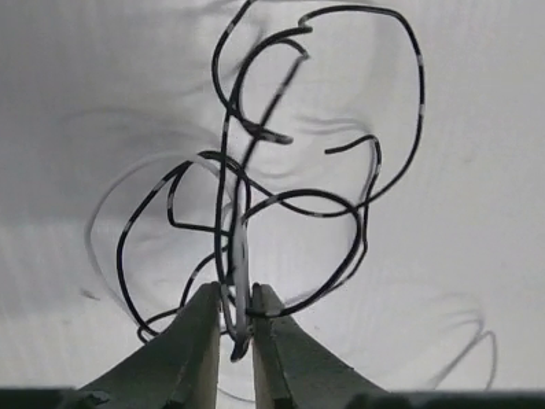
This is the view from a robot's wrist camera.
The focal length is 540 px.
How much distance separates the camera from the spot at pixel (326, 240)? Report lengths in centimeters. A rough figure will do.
Depth: 18 centimeters.

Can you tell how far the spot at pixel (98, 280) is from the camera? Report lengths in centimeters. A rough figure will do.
Around 16 centimeters.

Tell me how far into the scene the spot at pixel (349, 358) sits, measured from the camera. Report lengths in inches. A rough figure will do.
I'd say 9 inches.

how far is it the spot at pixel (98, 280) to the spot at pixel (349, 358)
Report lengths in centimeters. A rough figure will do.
Somewhere around 11 centimeters.

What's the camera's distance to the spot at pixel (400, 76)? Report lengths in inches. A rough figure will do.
Its depth is about 6 inches.

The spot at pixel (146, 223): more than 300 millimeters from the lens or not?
Nope.

